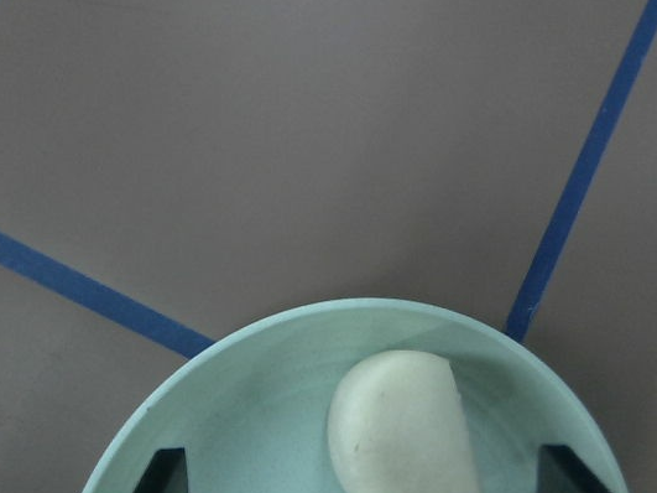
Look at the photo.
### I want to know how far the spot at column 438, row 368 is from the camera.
19.8 cm

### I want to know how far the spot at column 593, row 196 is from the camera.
24.7 cm

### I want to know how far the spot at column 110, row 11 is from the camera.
21.7 cm

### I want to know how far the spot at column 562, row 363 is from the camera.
23.6 cm

